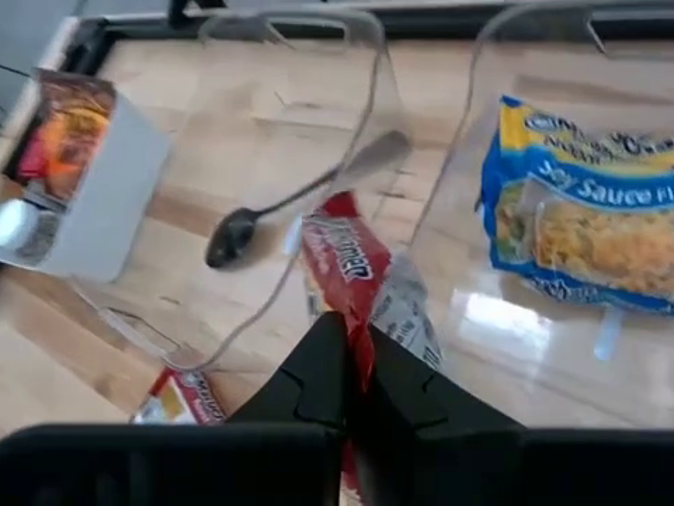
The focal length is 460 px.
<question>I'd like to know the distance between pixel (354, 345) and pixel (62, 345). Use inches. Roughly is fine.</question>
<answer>19 inches</answer>
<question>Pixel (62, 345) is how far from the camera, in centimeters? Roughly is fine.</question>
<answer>46 centimeters</answer>
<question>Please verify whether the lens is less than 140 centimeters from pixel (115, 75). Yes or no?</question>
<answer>Yes</answer>
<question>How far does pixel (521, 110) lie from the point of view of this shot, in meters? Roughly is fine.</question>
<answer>0.27 meters</answer>
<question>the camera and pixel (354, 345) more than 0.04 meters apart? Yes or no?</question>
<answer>Yes</answer>
